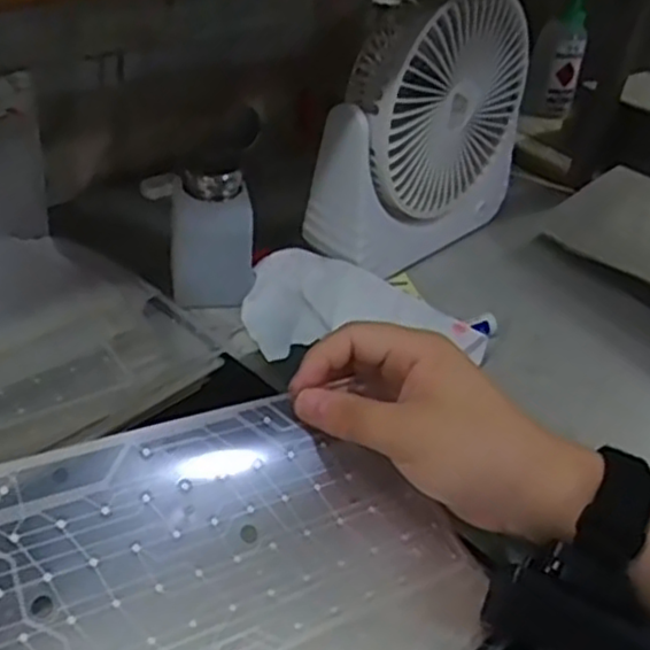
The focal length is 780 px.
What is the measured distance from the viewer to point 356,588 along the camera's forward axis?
368mm

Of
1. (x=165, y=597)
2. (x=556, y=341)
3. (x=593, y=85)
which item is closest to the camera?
(x=165, y=597)

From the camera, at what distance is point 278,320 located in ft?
1.809

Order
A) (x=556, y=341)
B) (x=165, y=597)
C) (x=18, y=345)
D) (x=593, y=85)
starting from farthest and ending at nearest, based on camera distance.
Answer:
(x=593, y=85), (x=556, y=341), (x=18, y=345), (x=165, y=597)

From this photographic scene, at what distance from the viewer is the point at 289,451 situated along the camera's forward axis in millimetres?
387

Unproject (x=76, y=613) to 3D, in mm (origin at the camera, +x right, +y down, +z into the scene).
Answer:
(-101, 117, 317)

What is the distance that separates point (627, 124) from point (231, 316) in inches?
20.53

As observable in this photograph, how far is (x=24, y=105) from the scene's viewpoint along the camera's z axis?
0.484 m

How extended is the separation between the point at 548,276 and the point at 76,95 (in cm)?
42.5

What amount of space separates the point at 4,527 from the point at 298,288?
0.294 meters

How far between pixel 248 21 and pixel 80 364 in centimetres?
19.6

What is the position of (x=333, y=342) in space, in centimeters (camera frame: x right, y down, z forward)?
(0.4, 0.9, 39.2)

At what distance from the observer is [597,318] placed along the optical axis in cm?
60.0

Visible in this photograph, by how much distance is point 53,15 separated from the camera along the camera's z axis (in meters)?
0.295

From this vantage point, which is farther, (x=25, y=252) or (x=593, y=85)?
(x=593, y=85)

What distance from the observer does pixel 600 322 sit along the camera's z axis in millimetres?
596

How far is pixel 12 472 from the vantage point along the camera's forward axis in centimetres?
32.0

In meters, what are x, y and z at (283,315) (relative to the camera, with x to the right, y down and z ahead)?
(-0.030, -0.007, 0.555)

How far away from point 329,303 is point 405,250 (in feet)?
0.314

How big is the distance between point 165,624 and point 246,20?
278 mm

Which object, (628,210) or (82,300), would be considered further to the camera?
(628,210)

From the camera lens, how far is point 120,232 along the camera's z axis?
615mm

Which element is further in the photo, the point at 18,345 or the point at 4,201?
the point at 4,201
